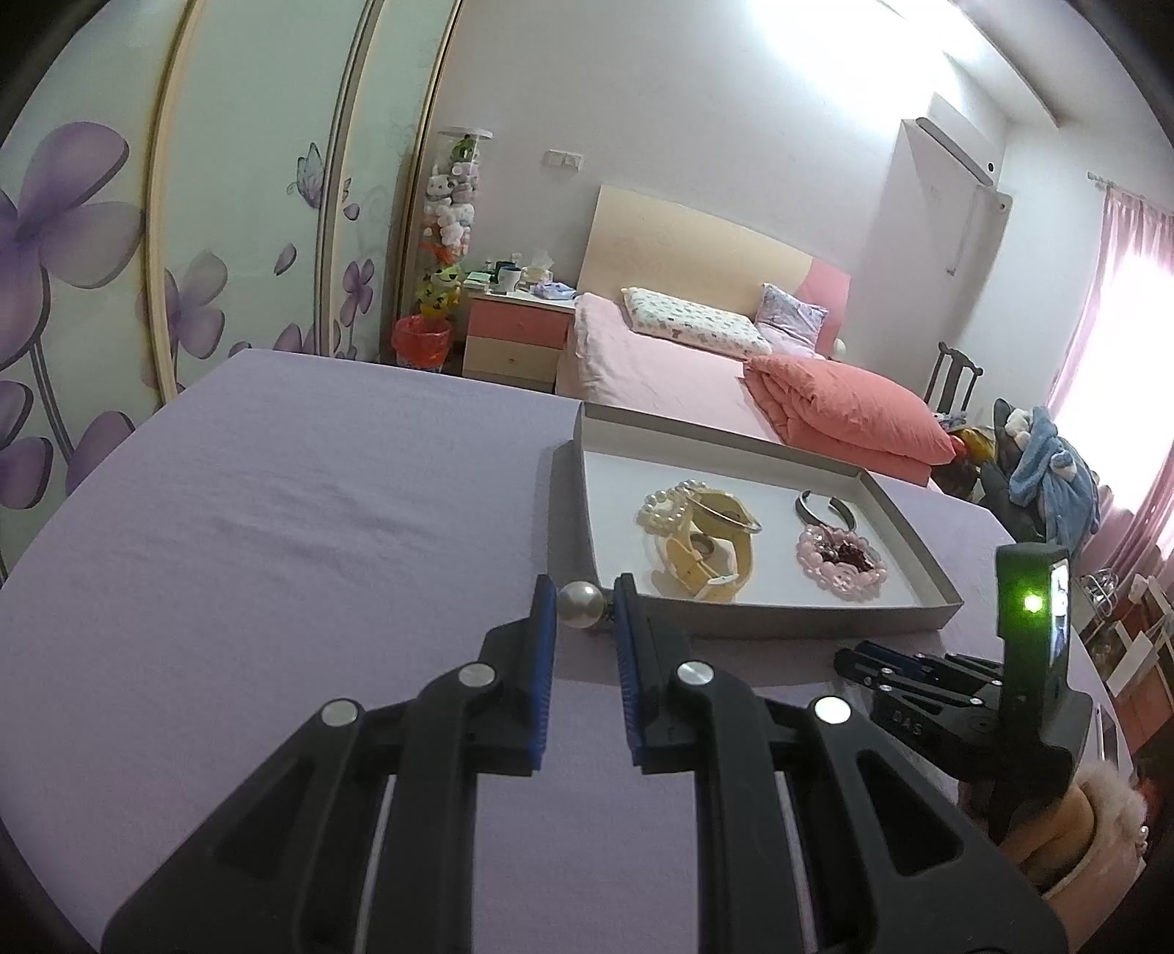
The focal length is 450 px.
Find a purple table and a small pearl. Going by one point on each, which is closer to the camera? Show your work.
Purple table: at (294, 551), depth ≈ 22.0 cm
Small pearl: at (582, 604), depth ≈ 12.2 cm
Compare the depths: 12.2 < 22.0
Answer: small pearl
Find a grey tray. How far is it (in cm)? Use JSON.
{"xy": [808, 624], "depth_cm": 24.3}
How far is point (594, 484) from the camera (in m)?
0.34
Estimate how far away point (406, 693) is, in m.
0.18
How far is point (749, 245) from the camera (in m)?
1.94
